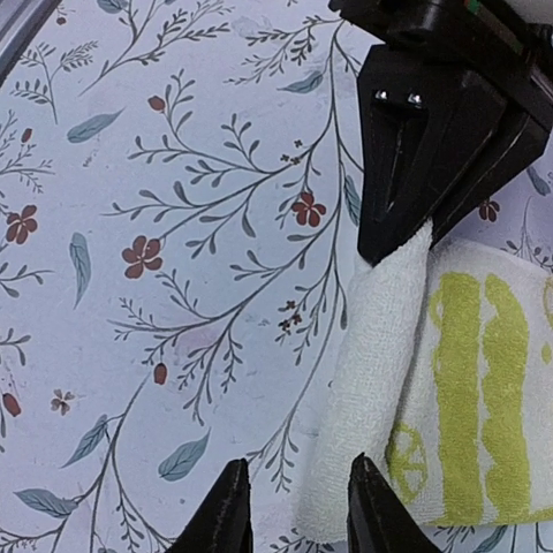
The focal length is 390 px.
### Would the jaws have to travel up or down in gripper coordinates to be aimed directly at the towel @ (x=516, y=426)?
Down

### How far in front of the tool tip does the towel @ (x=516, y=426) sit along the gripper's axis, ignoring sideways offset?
0.041 meters

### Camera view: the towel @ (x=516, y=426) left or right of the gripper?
Right

